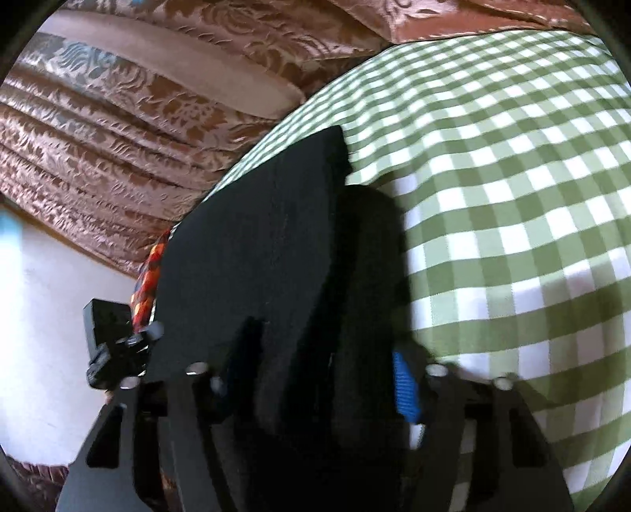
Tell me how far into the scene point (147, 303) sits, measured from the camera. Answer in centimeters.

About 62 cm

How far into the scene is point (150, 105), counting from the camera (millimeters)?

About 299 mm

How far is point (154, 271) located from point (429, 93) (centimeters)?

About 82 cm

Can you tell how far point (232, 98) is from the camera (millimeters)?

About 322 mm

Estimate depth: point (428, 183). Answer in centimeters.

About 13 cm

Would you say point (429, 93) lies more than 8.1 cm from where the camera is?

Yes

